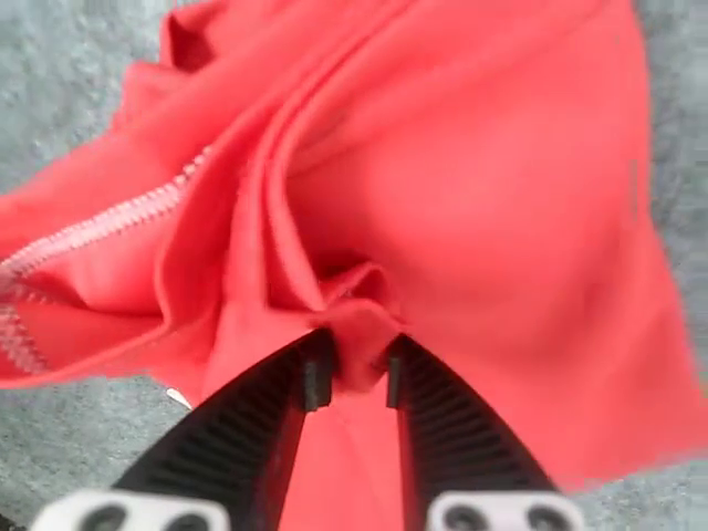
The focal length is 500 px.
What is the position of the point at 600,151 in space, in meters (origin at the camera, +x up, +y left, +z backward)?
(0.028, -0.057, -0.121)

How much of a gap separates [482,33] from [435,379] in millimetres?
76

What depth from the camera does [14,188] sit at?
141mm

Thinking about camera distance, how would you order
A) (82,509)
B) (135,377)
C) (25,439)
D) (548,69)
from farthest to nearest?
(25,439)
(135,377)
(548,69)
(82,509)

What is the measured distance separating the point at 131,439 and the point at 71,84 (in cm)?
13.7

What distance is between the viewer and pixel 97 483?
21.6 centimetres

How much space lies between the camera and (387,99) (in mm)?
115

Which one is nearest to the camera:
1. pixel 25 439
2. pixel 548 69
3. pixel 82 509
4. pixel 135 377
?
pixel 82 509

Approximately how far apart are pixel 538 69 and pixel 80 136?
11.6cm

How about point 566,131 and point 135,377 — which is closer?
point 566,131

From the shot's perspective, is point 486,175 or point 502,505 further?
point 486,175

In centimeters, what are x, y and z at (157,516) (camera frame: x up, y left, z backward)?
(-3.5, 2.9, -7.1)

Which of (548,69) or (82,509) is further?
(548,69)

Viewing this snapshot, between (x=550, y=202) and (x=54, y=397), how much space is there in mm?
187

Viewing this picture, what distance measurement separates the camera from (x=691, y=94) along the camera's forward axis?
11.5 centimetres

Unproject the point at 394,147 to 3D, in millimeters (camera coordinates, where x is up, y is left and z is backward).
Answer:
(28, -7, -119)

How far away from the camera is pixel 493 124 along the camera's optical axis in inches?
4.64

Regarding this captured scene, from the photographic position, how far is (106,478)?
21.4 centimetres

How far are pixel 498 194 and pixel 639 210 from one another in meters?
0.04

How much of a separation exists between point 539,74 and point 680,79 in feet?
0.10

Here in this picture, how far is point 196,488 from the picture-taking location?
0.259ft

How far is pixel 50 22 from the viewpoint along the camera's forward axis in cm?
11.6

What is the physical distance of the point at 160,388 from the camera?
18.1cm
